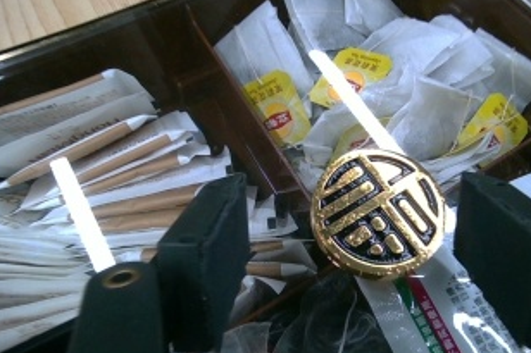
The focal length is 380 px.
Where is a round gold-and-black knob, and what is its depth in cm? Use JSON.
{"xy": [378, 212], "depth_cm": 8.6}
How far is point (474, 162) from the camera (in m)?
0.136
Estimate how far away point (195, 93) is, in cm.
18.8
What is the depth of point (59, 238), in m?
0.120
